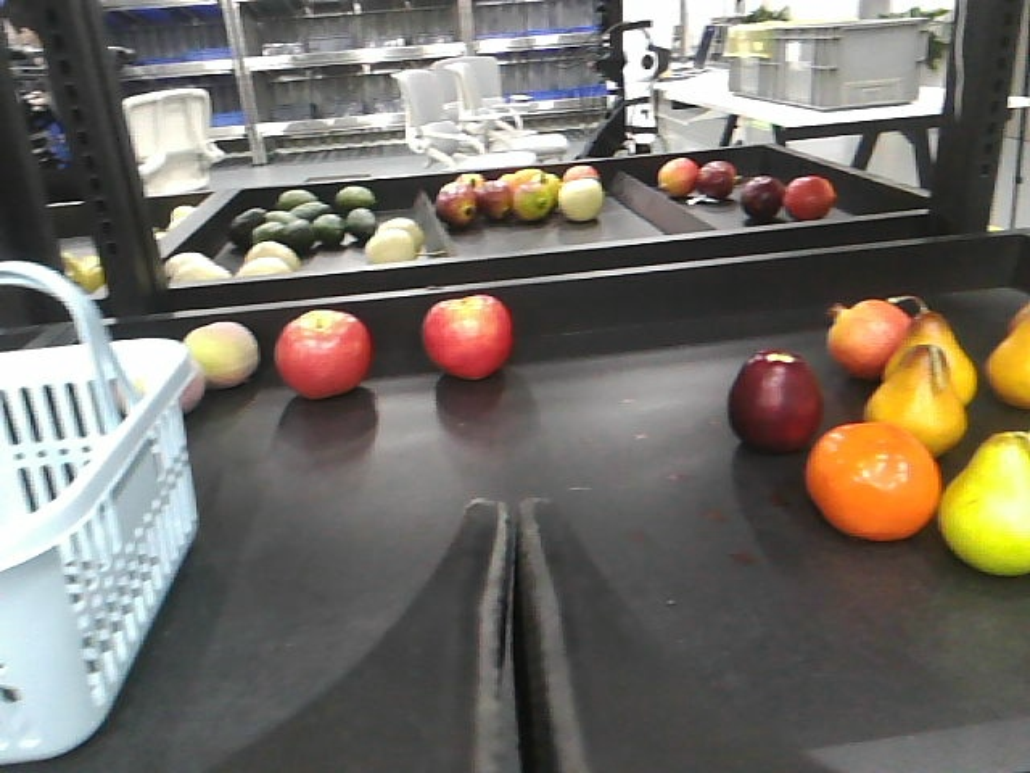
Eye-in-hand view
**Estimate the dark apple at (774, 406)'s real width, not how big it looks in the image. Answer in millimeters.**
73 millimeters.

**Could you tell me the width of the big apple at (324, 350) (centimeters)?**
10.0 centimeters.

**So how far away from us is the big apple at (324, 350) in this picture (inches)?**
32.0 inches.

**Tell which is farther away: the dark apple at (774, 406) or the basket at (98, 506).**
The dark apple.

